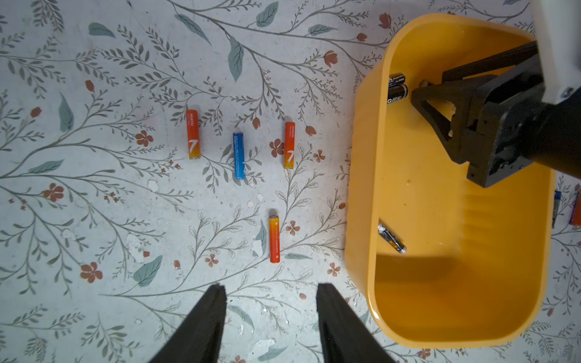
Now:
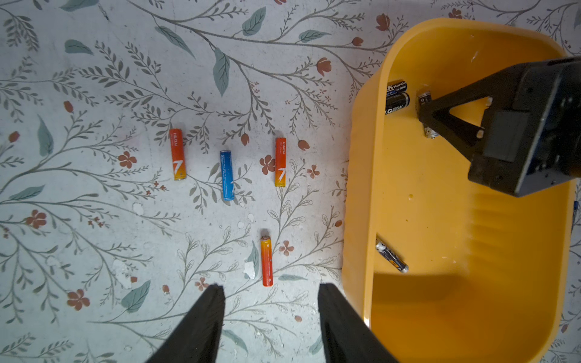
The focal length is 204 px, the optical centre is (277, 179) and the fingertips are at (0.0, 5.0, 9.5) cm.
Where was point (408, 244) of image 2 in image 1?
[406, 226]
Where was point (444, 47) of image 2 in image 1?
[441, 41]
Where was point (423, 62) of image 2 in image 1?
[421, 56]
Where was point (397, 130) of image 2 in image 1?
[396, 119]
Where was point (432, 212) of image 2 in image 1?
[428, 197]
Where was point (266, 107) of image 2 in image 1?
[277, 94]
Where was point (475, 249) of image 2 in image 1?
[468, 232]
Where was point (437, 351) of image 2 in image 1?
[435, 323]
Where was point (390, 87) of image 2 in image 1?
[390, 79]
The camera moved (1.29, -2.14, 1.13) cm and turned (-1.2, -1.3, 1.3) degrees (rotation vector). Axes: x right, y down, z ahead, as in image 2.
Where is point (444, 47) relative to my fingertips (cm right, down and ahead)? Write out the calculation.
Same point in image 1: (441, 41)
Lens distortion: small, but non-square pixels can throw off triangulation
Estimated depth: about 15.7 cm
Right of the camera: about 13.0 cm
Down from the camera: about -9.6 cm
Offset = (right, down, depth) - fingertips = (13.0, -9.6, 15.7) - (0.0, 5.0, 9.5) = (13.0, -14.6, 6.2) cm
Is that point where the fingertips would close? no
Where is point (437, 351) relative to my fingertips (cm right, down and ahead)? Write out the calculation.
Same point in image 1: (435, 323)
Lens distortion: small
Without the rotation = (435, 323) rotated by (1.2, 1.3, -1.3) degrees = (443, 316)
Parallax in y = 316 - 351 = -35 px
Pixels from centre = 316 - 179 = 137 px
Depth = (focal length * move down - pixels from centre * move ahead) / parallax = (204 * (-2.14) - 137 * 1.13) / (-35) = (-436.56 - 154.81) / (-35) = -591.37 / (-35) = 16.9 cm
Right of the camera: about 13.4 cm
Down from the camera: about 13.4 cm
Offset = (right, down, depth) - fingertips = (13.4, 13.4, 16.9) - (0.0, 5.0, 9.5) = (13.4, 8.4, 7.4) cm
Is that point where the fingertips would close? no
